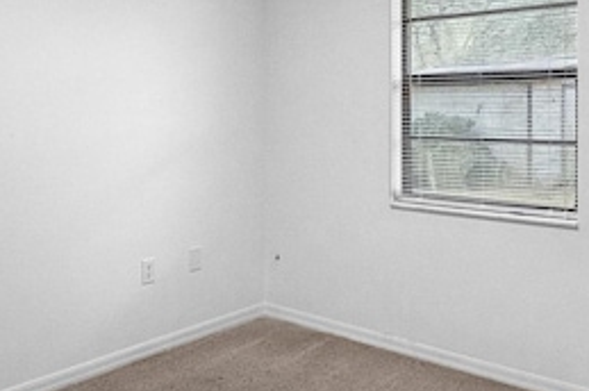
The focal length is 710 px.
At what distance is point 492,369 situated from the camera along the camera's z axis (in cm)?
352

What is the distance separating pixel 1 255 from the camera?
310 centimetres

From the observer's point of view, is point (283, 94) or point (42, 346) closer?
point (42, 346)

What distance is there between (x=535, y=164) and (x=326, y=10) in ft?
4.67

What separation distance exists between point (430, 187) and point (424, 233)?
244 millimetres

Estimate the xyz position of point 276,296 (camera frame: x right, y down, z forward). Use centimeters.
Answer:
(-12, 59, 443)

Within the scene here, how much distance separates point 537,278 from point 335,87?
1.45 m

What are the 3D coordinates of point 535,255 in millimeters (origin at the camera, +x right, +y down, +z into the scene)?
(1085, 256, 3324)

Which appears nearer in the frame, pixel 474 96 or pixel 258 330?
pixel 474 96

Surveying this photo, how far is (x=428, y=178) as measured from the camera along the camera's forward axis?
3779mm

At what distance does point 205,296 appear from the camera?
13.4 ft

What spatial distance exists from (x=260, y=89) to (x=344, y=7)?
0.76 meters

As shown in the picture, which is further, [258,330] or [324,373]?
[258,330]

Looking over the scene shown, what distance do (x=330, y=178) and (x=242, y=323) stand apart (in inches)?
39.9

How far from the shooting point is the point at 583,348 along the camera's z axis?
10.6 ft

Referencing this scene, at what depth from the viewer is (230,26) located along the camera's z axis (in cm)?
405

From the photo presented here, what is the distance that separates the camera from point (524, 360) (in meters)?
3.42

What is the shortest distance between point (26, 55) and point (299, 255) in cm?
196

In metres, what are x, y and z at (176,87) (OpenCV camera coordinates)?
(-0.64, -0.59, 3.79)

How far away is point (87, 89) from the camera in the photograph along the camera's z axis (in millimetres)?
3359

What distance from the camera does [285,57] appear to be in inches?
164
